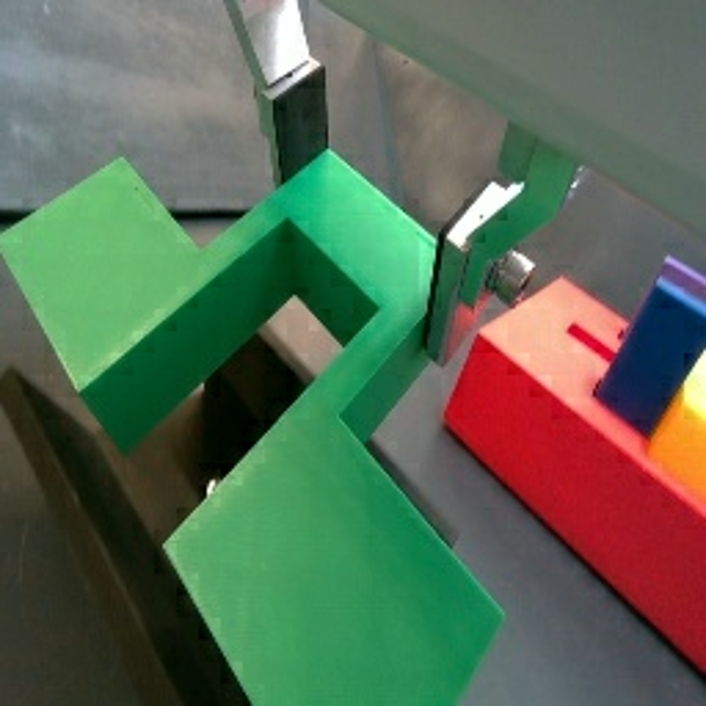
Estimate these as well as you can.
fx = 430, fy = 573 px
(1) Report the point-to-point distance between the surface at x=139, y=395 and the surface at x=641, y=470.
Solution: 8.7 inches
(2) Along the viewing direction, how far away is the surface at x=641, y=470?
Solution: 8.1 inches
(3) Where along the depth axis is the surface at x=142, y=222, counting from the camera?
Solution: 5.2 inches
